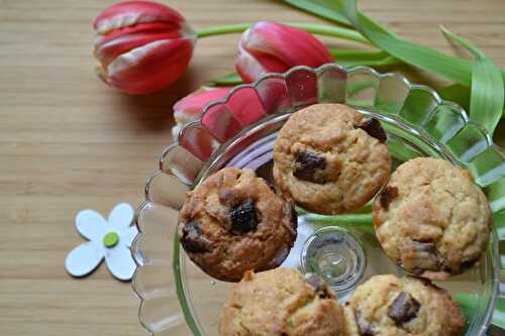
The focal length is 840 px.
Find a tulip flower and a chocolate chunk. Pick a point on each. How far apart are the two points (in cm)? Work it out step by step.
Tulip flower: at (278, 50), depth ≈ 52.9 cm
Chocolate chunk: at (243, 217), depth ≈ 46.0 cm
Gap across the image ≈ 10.3 cm
Depth gap = 52.9 - 46.0 = 6.9 cm
Distance = √(gap across the image² + depth gap²) = √(10.3² + 6.9²) = 12.4 cm
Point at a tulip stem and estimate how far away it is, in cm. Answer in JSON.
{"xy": [302, 26], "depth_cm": 56.6}
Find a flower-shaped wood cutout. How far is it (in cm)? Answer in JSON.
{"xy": [104, 243], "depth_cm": 54.0}
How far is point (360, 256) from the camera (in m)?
0.510
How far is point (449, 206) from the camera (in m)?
0.452
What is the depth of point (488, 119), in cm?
51.7
